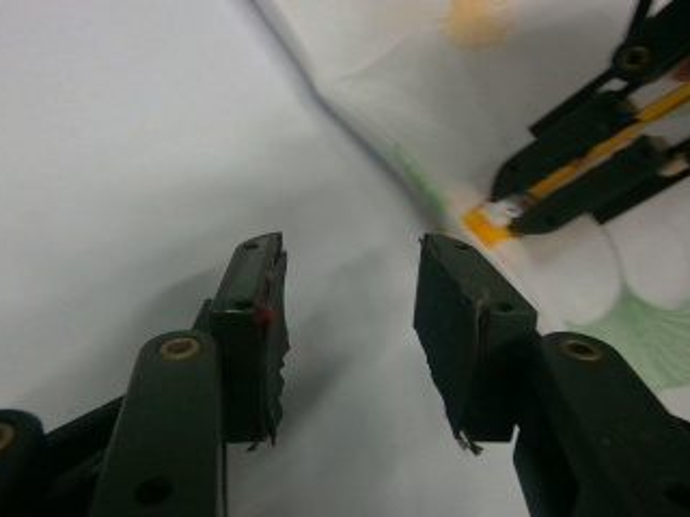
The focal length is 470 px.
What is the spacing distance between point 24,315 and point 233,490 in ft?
0.227

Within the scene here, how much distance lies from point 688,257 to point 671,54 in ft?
0.292

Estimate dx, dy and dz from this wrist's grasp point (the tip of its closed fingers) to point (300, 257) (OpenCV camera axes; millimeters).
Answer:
(-14, -8, 25)

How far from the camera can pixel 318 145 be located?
0.156 m

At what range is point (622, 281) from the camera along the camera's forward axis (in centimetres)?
16.4

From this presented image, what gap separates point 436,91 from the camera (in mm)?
176

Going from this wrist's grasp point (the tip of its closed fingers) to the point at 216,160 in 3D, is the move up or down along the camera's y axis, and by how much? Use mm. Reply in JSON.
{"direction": "up", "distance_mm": 38}

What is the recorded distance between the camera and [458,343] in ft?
0.272

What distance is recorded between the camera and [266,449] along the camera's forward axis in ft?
0.383

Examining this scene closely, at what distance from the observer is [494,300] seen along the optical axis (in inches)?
3.05

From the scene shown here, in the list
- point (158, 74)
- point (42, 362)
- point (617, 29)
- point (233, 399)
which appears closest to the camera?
point (233, 399)

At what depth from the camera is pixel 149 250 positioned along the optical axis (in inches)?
5.05

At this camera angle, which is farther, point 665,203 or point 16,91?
point 665,203

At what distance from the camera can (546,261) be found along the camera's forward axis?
0.522ft

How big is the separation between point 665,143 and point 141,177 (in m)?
0.144

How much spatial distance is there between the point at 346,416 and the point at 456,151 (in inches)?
3.87

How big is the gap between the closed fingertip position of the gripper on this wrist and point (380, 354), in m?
0.029

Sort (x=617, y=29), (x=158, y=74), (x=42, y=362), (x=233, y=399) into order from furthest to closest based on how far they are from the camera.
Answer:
(x=617, y=29) → (x=158, y=74) → (x=42, y=362) → (x=233, y=399)

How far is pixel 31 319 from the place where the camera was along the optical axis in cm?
11.4

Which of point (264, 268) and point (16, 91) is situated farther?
point (16, 91)

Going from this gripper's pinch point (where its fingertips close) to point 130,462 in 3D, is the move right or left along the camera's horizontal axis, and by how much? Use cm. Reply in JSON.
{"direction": "left", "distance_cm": 2.3}

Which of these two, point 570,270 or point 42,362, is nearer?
point 42,362

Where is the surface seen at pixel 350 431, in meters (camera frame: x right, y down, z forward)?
(0.001, 0.046, 0.124)

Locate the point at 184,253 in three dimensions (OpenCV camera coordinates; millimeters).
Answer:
(-46, -2, 131)

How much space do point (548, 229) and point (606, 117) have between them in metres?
0.034

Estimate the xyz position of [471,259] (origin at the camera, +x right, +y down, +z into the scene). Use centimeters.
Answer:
(2.4, 0.0, 9.3)

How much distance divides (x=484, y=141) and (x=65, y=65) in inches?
5.67
